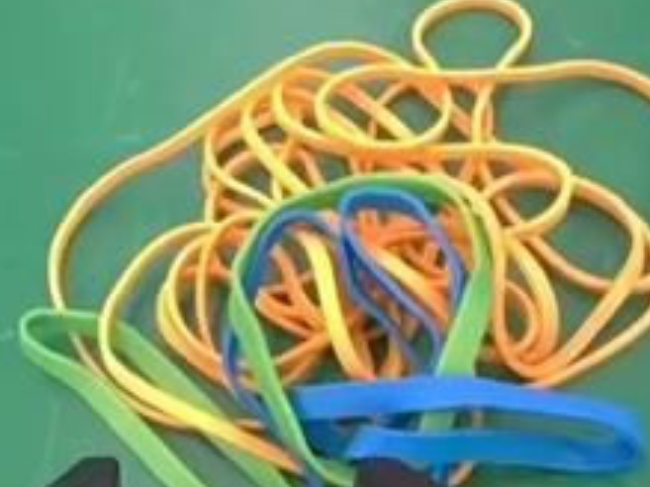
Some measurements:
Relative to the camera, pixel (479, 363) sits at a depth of 0.198 m.
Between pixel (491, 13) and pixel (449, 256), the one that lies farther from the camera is pixel (491, 13).
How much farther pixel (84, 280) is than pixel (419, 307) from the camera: 0.033 m.
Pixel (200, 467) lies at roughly 0.191 m from the camera.
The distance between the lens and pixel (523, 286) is 0.204 m.
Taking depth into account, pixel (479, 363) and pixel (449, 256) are 0.025 m apart.
